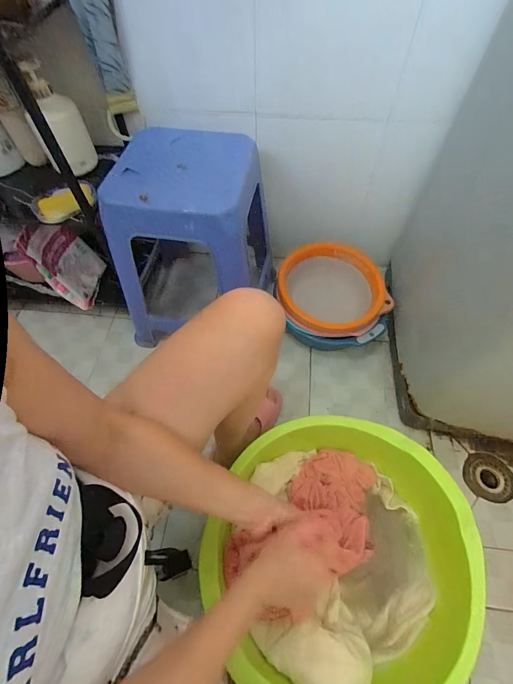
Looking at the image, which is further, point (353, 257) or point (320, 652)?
point (353, 257)

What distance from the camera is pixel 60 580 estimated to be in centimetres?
27.1

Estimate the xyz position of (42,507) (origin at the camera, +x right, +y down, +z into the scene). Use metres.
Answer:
(-0.162, 0.126, 0.254)

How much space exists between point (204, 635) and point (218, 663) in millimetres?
27

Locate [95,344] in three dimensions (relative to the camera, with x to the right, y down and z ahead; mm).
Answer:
(-451, 6, 937)

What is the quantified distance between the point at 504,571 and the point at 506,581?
0.016 metres

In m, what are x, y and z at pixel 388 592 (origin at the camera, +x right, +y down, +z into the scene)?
(0.243, 0.462, 0.618)

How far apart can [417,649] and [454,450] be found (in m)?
0.424

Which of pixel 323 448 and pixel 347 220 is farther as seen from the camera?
pixel 347 220

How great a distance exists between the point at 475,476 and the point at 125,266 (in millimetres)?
926

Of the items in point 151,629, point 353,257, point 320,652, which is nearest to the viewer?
point 151,629

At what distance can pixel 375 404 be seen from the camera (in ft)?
2.921

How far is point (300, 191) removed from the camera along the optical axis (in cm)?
97.5

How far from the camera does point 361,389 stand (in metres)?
0.902

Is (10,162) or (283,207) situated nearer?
(10,162)

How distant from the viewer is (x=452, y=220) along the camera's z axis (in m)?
0.916

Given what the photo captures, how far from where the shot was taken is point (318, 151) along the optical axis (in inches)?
33.15

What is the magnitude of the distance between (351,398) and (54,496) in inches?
29.78

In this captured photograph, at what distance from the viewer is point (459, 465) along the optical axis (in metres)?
0.809

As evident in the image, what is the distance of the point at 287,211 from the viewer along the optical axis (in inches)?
40.79

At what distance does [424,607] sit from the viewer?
59.0 centimetres

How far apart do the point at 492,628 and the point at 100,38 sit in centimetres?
127.5

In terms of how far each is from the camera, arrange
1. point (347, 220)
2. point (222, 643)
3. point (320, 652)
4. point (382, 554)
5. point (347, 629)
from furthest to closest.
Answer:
point (347, 220) > point (382, 554) > point (347, 629) > point (320, 652) > point (222, 643)
